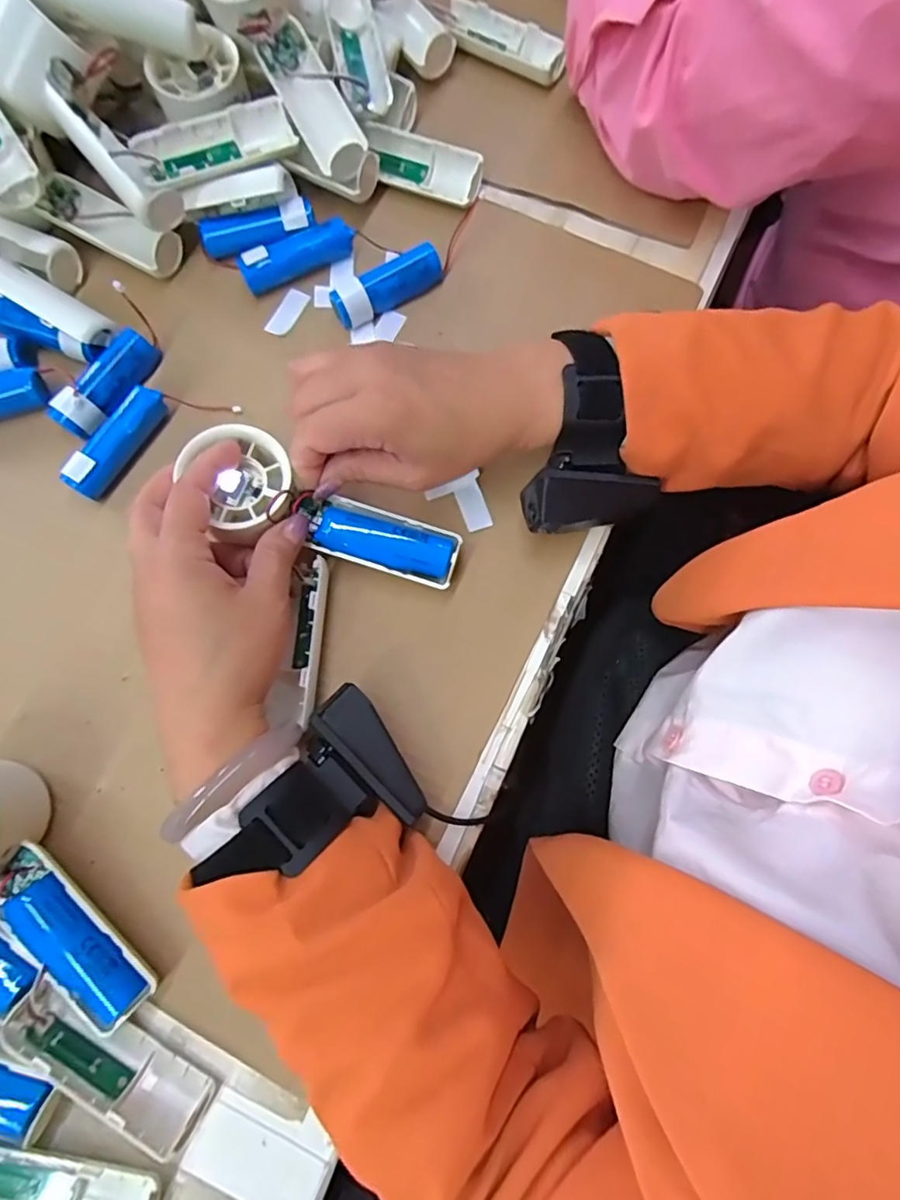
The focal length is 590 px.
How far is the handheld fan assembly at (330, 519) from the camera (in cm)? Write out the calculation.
Edges: (173, 470), (462, 542)
Real span ≈ 16.0 cm
Apparent span = √((462 - 173)² + (542 - 470)²) = 298 px
Distance = focal length · real span / apparent span = 590 · 16.0 / 298 = 31.7 cm
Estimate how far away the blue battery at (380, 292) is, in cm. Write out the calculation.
Edges: (335, 314), (440, 259)
Real span ≈ 7.6 cm
Apparent span = √((440 - 335)² + (314 - 259)²) = 119 px
Distance = focal length · real span / apparent span = 590 · 7.6 / 119 = 37.7 cm
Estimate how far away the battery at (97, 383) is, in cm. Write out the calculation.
Edges: (63, 426), (148, 341)
Real span ≈ 7.4 cm
Apparent span = √((148 - 63)² + (426 - 341)²) = 120 px
Distance = focal length · real span / apparent span = 590 · 7.4 / 120 = 36.4 cm
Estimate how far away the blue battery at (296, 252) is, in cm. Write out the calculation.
Edges: (243, 278), (354, 231)
Real span ≈ 7.8 cm
Apparent span = √((354 - 243)² + (278 - 231)²) = 121 px
Distance = focal length · real span / apparent span = 590 · 7.8 / 121 = 38.0 cm
